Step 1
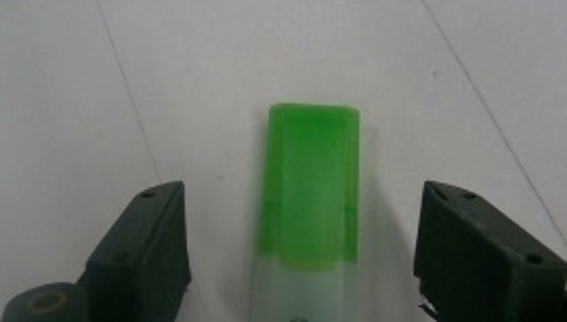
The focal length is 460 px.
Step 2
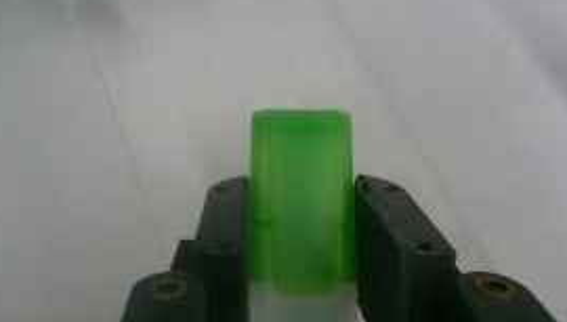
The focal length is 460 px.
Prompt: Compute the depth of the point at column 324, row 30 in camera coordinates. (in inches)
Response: 7.0

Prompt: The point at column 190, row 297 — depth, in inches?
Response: 2.6

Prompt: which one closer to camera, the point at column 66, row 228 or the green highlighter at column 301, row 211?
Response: green highlighter at column 301, row 211

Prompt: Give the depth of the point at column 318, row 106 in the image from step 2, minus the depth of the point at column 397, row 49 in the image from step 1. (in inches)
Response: 1.1

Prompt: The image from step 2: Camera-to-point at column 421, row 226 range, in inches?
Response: 3.1

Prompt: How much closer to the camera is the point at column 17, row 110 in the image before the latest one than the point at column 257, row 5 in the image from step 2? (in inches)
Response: 2.0

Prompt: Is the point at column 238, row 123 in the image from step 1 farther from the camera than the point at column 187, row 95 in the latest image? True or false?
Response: False

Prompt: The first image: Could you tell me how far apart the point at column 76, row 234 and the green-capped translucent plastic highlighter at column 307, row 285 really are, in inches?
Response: 2.5

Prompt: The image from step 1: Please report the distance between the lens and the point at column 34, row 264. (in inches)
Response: 4.6

